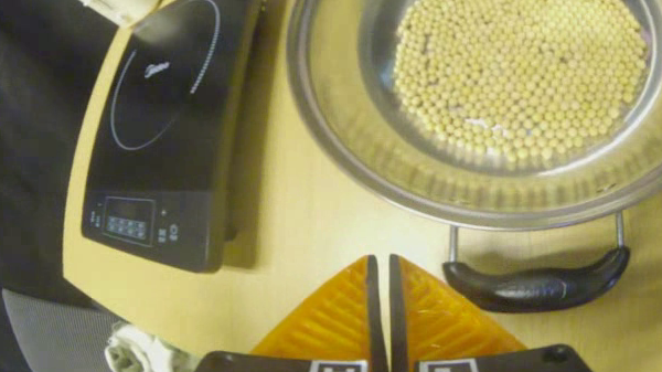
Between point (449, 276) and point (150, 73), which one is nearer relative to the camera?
point (449, 276)

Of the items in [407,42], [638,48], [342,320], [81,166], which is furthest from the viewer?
[81,166]

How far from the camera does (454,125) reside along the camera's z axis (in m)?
0.219

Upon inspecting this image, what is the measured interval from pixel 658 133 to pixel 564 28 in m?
0.110

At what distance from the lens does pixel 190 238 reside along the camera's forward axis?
265 millimetres

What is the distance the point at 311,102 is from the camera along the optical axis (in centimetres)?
20.4

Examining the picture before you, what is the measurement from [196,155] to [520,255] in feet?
0.828

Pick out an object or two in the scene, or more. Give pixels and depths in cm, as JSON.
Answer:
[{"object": "pot", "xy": [513, 46], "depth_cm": 20.3}]

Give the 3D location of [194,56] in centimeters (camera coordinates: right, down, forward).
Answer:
(-14.2, -13.9, 31.6)

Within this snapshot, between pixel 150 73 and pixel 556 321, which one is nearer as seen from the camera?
pixel 556 321

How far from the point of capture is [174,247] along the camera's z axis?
10.76 inches

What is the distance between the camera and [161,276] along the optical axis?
37.1 centimetres

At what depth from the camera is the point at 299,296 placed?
0.272m

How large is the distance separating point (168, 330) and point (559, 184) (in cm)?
41.6

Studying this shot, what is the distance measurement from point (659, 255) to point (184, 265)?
332 mm

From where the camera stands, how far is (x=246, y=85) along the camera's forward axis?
34.5cm

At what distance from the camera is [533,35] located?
196 millimetres

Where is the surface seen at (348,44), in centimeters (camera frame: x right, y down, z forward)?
(1.1, -11.5, 23.7)
